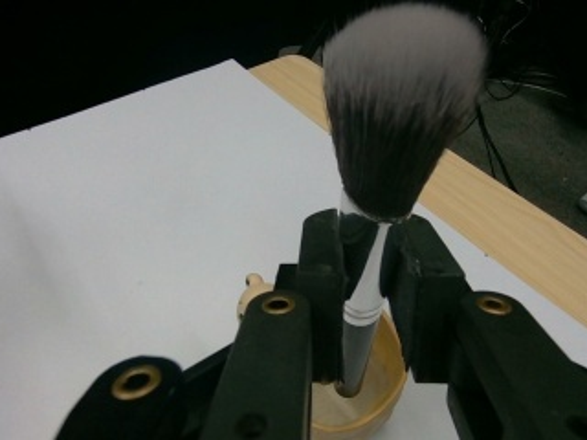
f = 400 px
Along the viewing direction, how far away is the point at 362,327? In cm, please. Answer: 11.4 cm
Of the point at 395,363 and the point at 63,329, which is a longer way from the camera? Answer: the point at 63,329
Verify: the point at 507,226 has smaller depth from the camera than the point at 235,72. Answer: yes
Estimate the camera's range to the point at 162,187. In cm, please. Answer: 38.0 cm
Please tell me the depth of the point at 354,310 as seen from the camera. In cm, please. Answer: 10.4 cm
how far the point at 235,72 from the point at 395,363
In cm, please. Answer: 42.8 cm
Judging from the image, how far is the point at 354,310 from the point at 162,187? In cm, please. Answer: 31.2 cm
